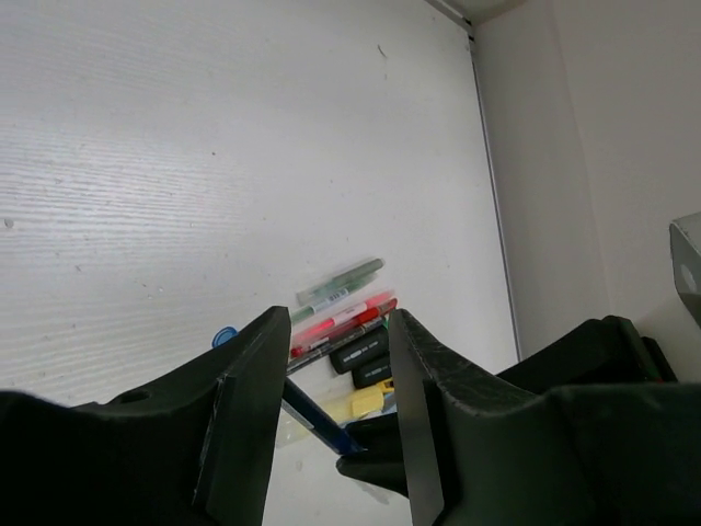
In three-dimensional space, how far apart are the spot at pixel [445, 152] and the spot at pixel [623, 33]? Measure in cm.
33.3 cm
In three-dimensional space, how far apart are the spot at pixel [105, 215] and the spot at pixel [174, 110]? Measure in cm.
9.6 cm
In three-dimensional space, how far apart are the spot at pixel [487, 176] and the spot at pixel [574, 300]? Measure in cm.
25.2 cm
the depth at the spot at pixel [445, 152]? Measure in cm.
60.7 cm
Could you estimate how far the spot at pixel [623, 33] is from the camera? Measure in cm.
63.4 cm
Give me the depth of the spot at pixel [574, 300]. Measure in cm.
71.1 cm
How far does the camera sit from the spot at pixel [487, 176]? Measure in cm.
70.7 cm
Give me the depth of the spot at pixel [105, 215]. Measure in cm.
27.0 cm
